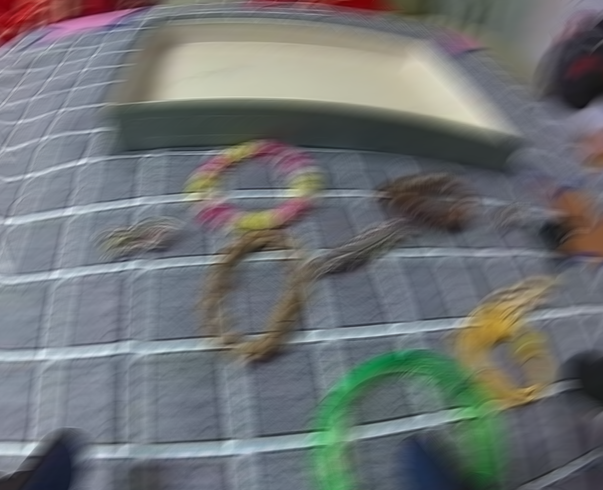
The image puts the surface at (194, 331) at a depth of 15.3 cm.
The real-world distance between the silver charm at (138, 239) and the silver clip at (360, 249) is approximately 11.1 cm.
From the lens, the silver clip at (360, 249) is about 19.3 cm away.
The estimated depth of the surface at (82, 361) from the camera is 13.4 cm.
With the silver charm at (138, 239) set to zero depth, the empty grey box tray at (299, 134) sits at 5.9 cm.
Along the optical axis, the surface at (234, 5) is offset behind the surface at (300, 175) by 29.2 cm.
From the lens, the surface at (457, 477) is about 7.7 cm away.
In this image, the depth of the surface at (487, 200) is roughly 25.6 cm.
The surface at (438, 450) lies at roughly 9.1 cm from the camera.
